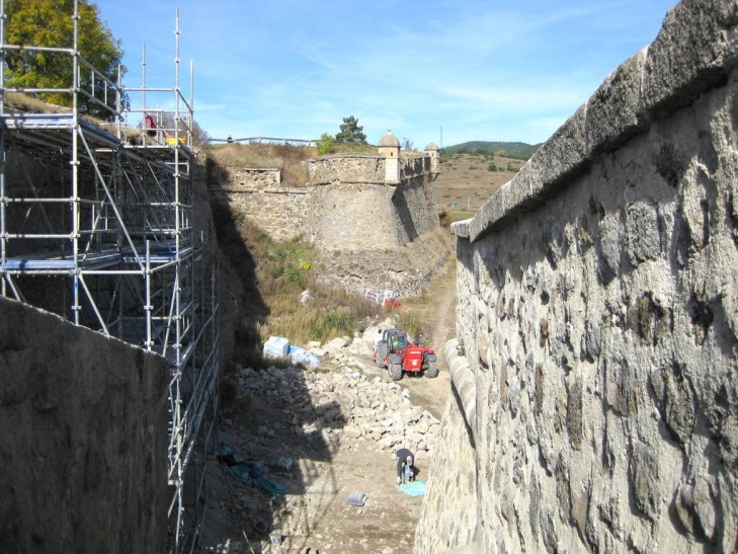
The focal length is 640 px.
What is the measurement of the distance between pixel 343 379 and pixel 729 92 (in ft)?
43.2

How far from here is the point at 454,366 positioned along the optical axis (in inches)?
189

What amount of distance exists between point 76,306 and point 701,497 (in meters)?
4.88

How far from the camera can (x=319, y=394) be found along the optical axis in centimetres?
1327

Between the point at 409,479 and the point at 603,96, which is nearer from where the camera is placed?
the point at 603,96

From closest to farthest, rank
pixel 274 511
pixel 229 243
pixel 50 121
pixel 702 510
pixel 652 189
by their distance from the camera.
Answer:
pixel 702 510 → pixel 652 189 → pixel 50 121 → pixel 274 511 → pixel 229 243

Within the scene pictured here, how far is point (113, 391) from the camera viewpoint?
9.84 ft

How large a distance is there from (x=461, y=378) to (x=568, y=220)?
227cm

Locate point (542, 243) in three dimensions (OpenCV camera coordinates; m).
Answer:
(0.72, -0.14, 2.69)

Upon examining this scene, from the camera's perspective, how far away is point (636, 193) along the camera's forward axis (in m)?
1.78

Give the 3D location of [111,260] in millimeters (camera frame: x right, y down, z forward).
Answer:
(-2507, -158, 6271)

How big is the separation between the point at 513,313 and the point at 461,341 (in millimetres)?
2047

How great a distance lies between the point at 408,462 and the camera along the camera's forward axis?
1010 centimetres

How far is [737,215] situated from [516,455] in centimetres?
188

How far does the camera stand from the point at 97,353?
2.71 meters

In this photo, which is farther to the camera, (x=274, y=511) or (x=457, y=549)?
(x=274, y=511)

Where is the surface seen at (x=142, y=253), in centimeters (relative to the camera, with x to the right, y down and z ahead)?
(-290, -30, 822)

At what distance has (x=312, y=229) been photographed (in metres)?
23.2

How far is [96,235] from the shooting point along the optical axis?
7.29 metres

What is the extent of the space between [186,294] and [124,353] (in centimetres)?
636

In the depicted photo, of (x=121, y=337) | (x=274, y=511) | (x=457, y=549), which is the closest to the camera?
(x=457, y=549)

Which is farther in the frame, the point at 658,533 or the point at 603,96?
the point at 603,96

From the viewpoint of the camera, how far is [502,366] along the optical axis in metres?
3.34
